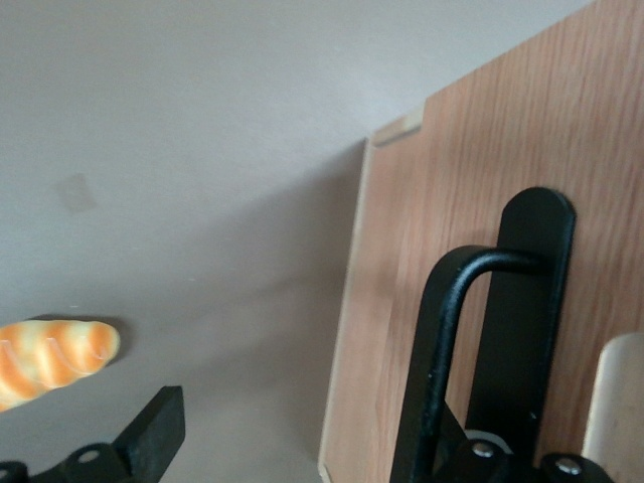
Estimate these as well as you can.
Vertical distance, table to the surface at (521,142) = 21.1 cm
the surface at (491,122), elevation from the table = 18.8 cm
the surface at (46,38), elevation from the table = 0.0 cm
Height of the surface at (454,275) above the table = 25.1 cm
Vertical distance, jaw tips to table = 20.2 cm
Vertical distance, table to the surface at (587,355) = 25.9 cm
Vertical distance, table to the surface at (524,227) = 22.8 cm
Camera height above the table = 35.8 cm
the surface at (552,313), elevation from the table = 24.8 cm
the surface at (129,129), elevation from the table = 0.0 cm
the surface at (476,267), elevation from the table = 25.0 cm
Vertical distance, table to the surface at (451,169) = 16.1 cm
